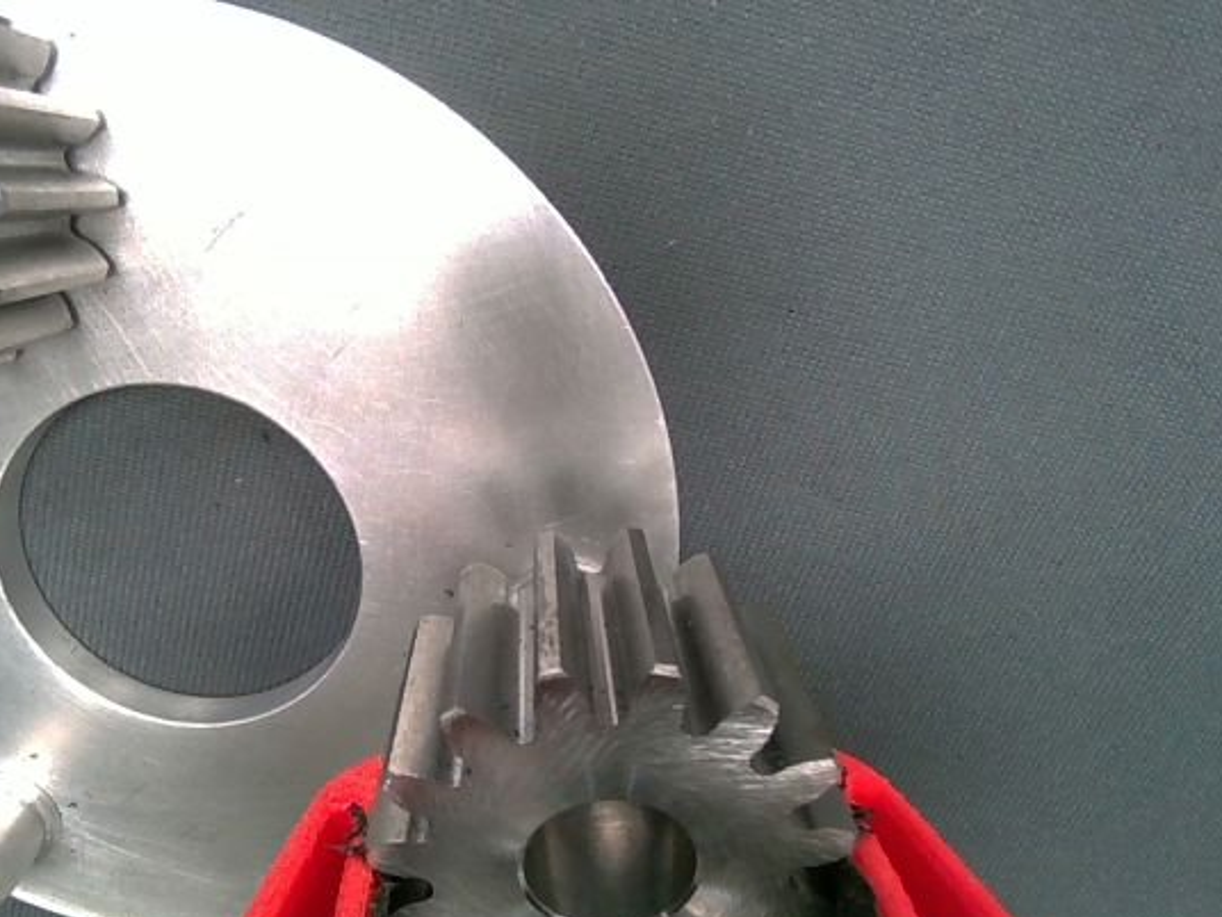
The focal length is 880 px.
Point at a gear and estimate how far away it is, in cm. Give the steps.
Position in the image: (612, 797)
Opposite edges: (388, 873), (802, 693)
Size in the image = √((802 - 388)² + (873 - 693)²) = 451 px
Physical size ≈ 3.9 cm
Depth = focal length · physical size / size in the image = 880 · 3.9 / 451 = 7.6 cm
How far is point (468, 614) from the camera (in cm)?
8.3
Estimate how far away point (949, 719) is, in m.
0.138
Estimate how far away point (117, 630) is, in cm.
12.9
